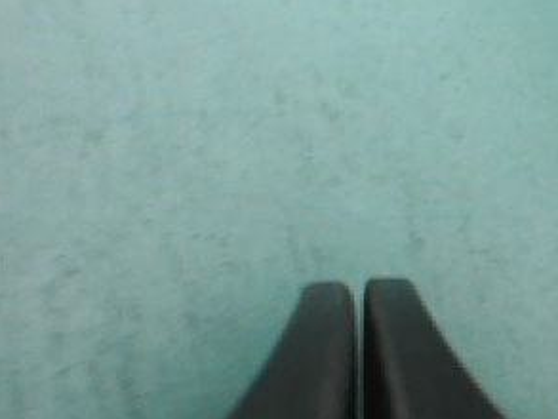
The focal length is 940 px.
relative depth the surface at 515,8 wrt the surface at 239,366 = 12.3 cm
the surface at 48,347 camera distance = 29.3 cm
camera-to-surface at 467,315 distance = 36.2 cm
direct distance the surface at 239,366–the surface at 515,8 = 22.9 cm
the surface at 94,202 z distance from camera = 31.4 cm
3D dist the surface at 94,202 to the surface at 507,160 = 18.0 cm
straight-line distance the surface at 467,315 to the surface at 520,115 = 10.3 cm
